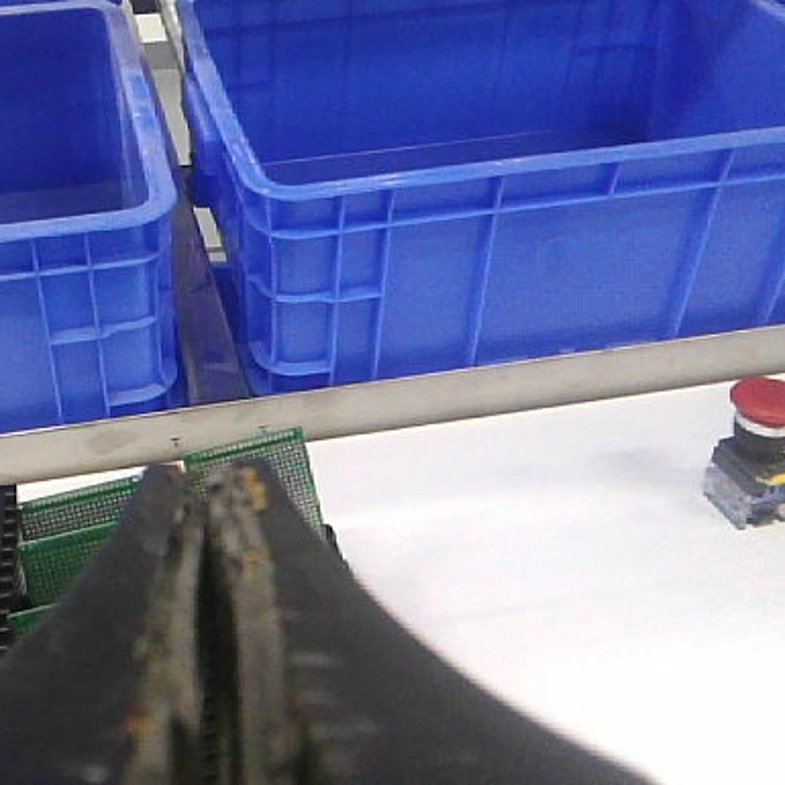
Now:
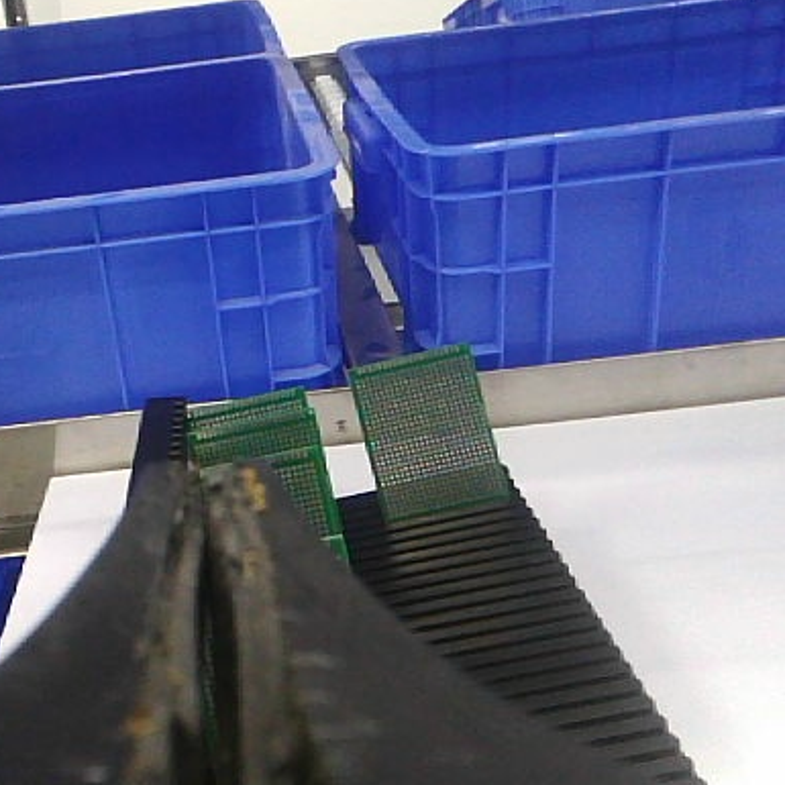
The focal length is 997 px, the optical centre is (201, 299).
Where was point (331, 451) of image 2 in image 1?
hidden
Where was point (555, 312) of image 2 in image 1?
[384, 331]
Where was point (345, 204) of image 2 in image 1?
[182, 163]
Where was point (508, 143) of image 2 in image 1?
[347, 185]
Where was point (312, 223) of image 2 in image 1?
[149, 261]
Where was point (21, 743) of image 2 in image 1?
on the gripper
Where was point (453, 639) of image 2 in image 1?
hidden
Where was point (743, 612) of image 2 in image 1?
[536, 690]
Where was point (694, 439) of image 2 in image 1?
[503, 464]
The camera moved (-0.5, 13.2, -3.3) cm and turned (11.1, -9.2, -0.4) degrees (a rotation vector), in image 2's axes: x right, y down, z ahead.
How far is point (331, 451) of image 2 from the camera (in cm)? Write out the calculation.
Same point in image 1: hidden, so can't triangulate
Depth ≈ 61.2 cm
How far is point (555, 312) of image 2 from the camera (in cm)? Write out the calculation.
Same point in image 1: (384, 331)
Lens distortion: small
Corrected for the turn = (384, 331) rotated by (-11.1, 9.2, 0.4) degrees = (563, 536)
Shift in y = 536 − 312 = 224 px
Pixels from centre = 536 − 299 = 237 px
Depth = (focal length × move down − pixels from centre × move ahead) / shift = (997 × 13.2 − 237 × (-3.3)) / 224 = (13160.4 − (-782.1)) / 224 = 13942.5 / 224 = 62.2 cm
